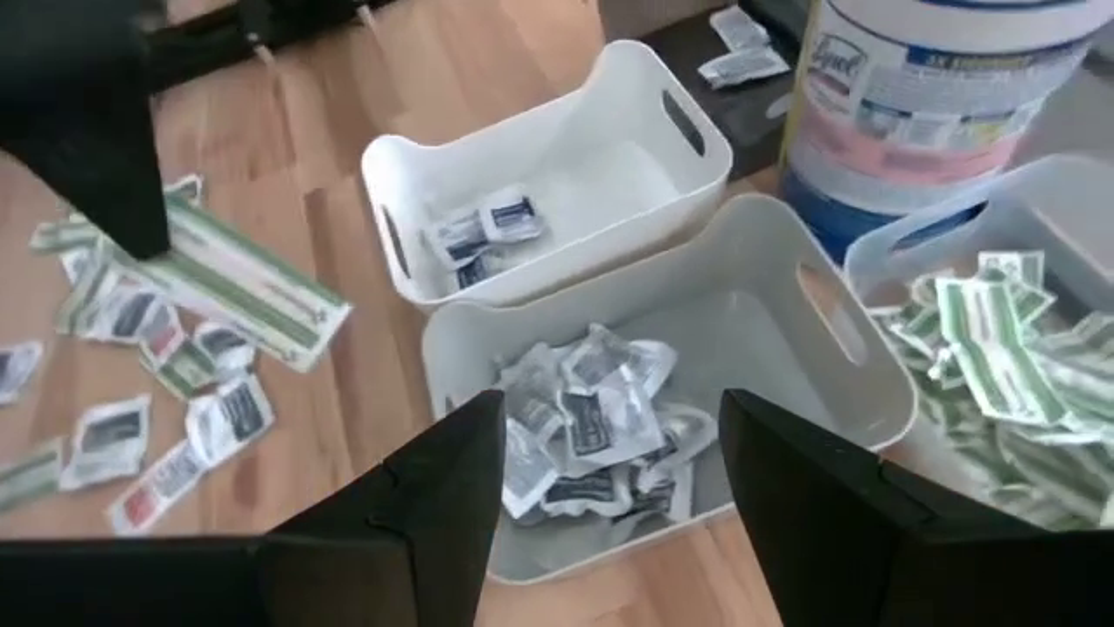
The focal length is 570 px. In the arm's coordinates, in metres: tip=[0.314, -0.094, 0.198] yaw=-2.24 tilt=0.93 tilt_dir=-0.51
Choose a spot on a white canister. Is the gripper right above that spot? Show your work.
White canister: at (940, 87)
Going straight down, the gripper lands at: (663, 538)
Error right in the picture ≈ 0.122 m
Error up in the picture ≈ 0.147 m
Picture right, in the arm's axes = (cos(yaw), sin(yaw)) = (cos(-2.24), sin(-2.24)) = (-0.620, -0.784)
Picture up, in the arm's axes = (-sin(yaw), cos(yaw)) = (0.784, -0.620)
Move = error right × picture right + error up × picture up = 0.122 × (-0.620, -0.784) + 0.147 × (0.784, -0.620) = (0.040, -0.187) m
New position = tip + move = (0.314, -0.094) + (0.040, -0.187) = (0.354, -0.281) m
Distance to move = √(0.040² + (-0.187)²) = 0.191 m
Lined up (within 0.02 m)? 0.191 ≥ 0.02, so no
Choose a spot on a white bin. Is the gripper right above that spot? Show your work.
White bin: at (542, 175)
Going straight down, the gripper lands at: (663, 538)
Error right in the picture ≈ -0.070 m
Error up in the picture ≈ 0.262 m
Picture right, in the arm's axes = (cos(yaw), sin(yaw)) = (cos(-2.24), sin(-2.24)) = (-0.620, -0.784)
Picture up, in the arm's axes = (-sin(yaw), cos(yaw)) = (0.784, -0.620)
Move = error right × picture right + error up × picture up = -0.070 × (-0.620, -0.784) + 0.262 × (0.784, -0.620) = (0.249, -0.108) m
New position = tip + move = (0.314, -0.094) + (0.249, -0.108) = (0.563, -0.202) m
Distance to move = √(0.249² + (-0.108)²) = 0.271 m
Lined up (within 0.02 m)? 0.271 ≥ 0.02, so no
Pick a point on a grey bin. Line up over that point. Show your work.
Grey bin: at (662, 401)
Going straight down, the gripper lands at: (663, 538)
Error right in the picture ≈ 0.002 m
Error up in the picture ≈ 0.081 m
Picture right, in the arm's axes = (cos(yaw), sin(yaw)) = (cos(-2.24), sin(-2.24)) = (-0.620, -0.784)
Picture up, in the arm's axes = (-sin(yaw), cos(yaw)) = (0.784, -0.620)
Move = error right × picture right + error up × picture up = 0.002 × (-0.620, -0.784) + 0.081 × (0.784, -0.620) = (0.062, -0.052) m
New position = tip + move = (0.314, -0.094) + (0.062, -0.052) = (0.376, -0.146) m
Distance to move = √(0.062² + (-0.052)²) = 0.081 m
Lined up before the move (within 0.02 m)? 0.081 ≥ 0.02, so no
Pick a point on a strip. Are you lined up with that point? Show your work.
Strip: at (246, 281)
Going straight down, the gripper lands at: (663, 538)
Error right in the picture ≈ -0.151 m
Error up in the picture ≈ 0.085 m
Picture right, in the arm's axes = (cos(yaw), sin(yaw)) = (cos(-2.24), sin(-2.24)) = (-0.620, -0.784)
Picture up, in the arm's axes = (-sin(yaw), cos(yaw)) = (0.784, -0.620)
Move = error right × picture right + error up × picture up = -0.151 × (-0.620, -0.784) + 0.085 × (0.784, -0.620) = (0.160, 0.066) m
New position = tip + move = (0.314, -0.094) + (0.160, 0.066) = (0.474, -0.028) m
Distance to move = √(0.160² + 0.066²) = 0.173 m
Lined up (within 0.02 m)? 0.173 ≥ 0.02, so no
